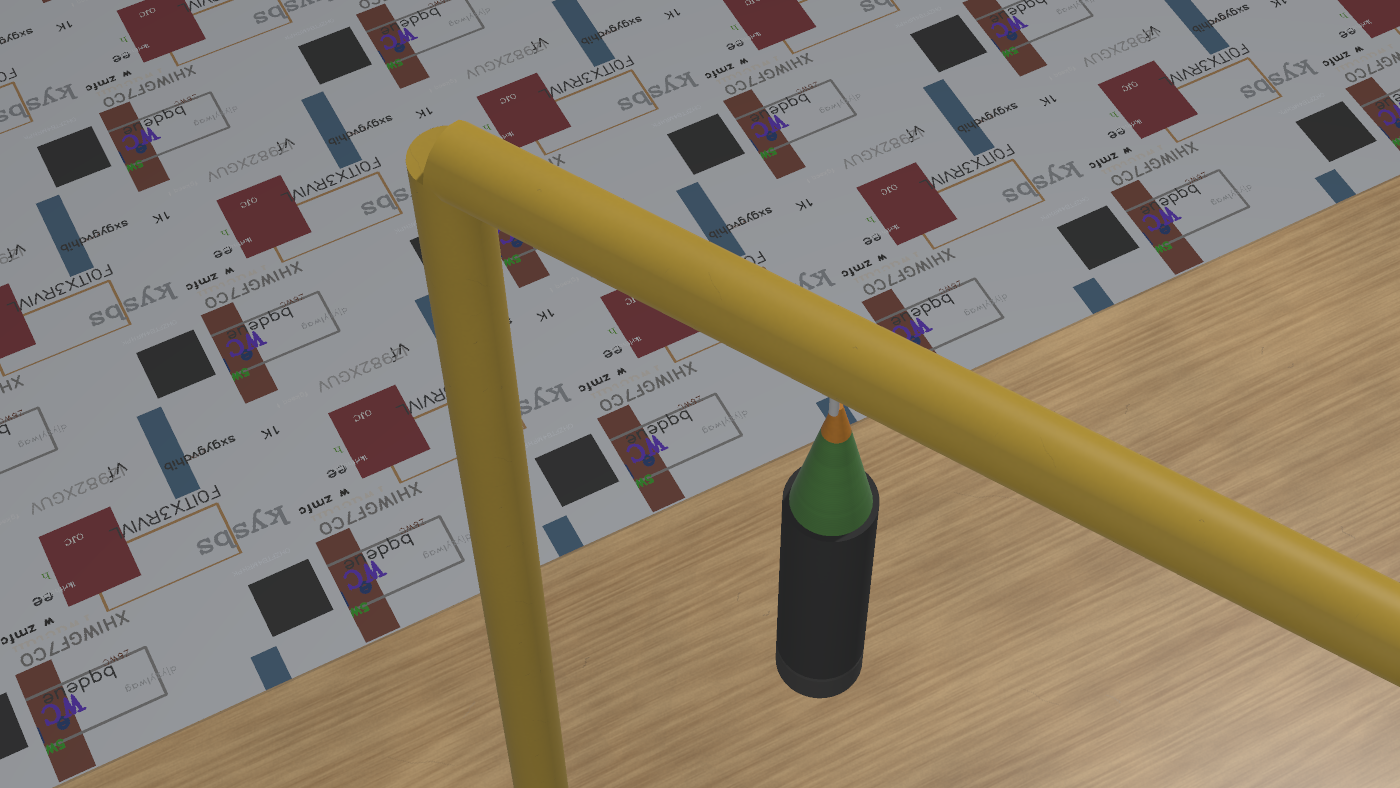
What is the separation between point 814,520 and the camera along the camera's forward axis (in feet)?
1.27

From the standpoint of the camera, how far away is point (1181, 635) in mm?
845

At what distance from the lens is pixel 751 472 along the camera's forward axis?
0.88 metres

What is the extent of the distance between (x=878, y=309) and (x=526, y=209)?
157.6cm

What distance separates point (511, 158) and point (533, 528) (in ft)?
0.39

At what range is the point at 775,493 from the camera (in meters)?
0.88

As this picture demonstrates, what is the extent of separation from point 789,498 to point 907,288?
1.56 meters

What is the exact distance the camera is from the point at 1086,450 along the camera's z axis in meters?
0.34

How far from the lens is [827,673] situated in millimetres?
427

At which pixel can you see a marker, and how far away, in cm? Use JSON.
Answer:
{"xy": [826, 564], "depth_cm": 39.4}

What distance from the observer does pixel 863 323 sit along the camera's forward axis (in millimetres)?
352

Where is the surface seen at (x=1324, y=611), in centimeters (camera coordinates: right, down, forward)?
(8.4, 2.9, 32.7)

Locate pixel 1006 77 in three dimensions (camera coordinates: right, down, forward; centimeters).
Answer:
(26.0, -26.9, 206.3)

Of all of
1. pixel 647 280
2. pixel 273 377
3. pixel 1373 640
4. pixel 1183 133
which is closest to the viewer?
pixel 1373 640

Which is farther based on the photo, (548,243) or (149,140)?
(149,140)

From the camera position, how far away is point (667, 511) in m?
0.87

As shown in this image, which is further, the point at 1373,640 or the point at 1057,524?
the point at 1057,524
